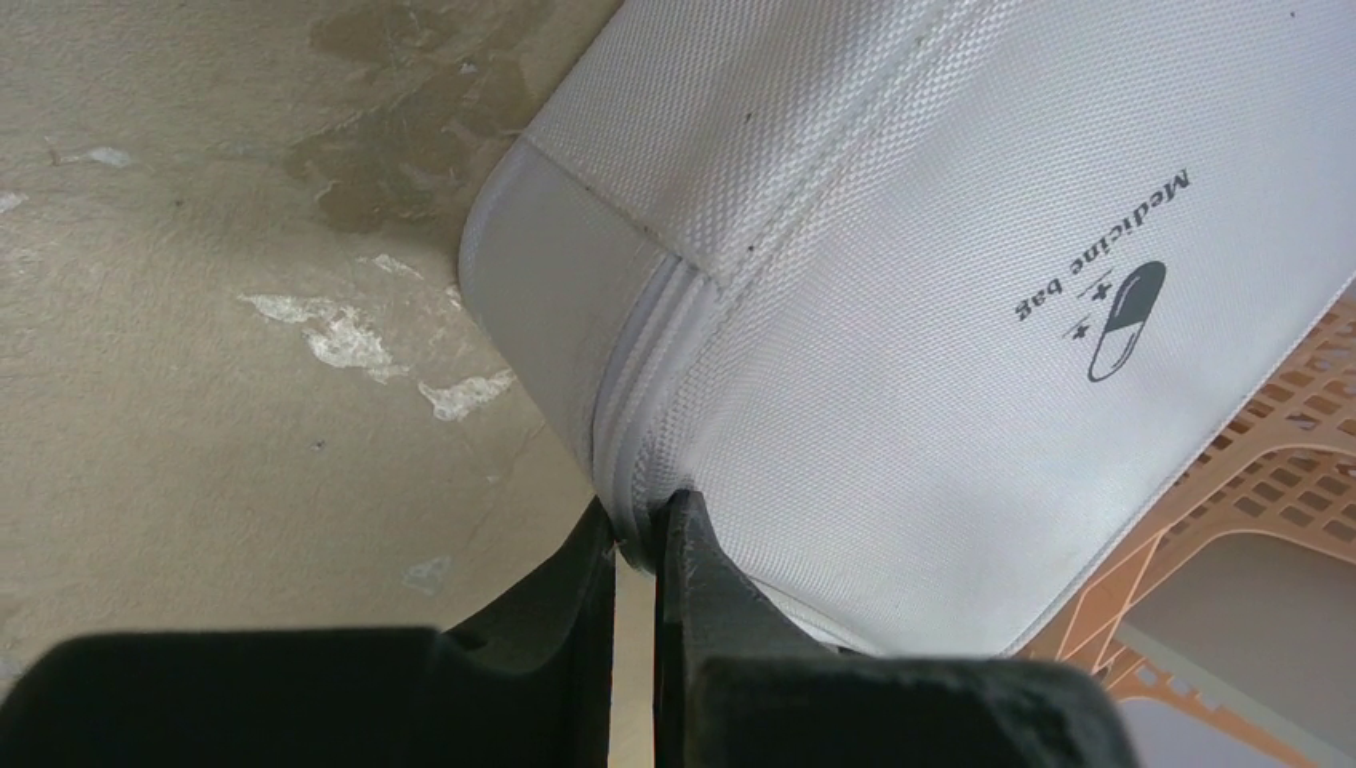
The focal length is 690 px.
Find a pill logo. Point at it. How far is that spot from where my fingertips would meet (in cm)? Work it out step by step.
Where the fingertips would meet: pixel (652, 507), depth ≈ 14.8 cm
Pill logo: pixel (1137, 295), depth ≈ 18.9 cm
Forward = object depth − fingertip depth = 18.9 − 14.8 = 4.1 cm
Right of the fingertips ≈ 13.2 cm
Down from the fingertips ≈ -5.1 cm
Distance = √(forward² + right² + down²) = √(4.1² + 13.2² + (-5.1)²) = 14.7 cm
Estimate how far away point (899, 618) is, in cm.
20.9
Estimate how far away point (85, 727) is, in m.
0.030
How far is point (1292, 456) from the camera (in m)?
0.474
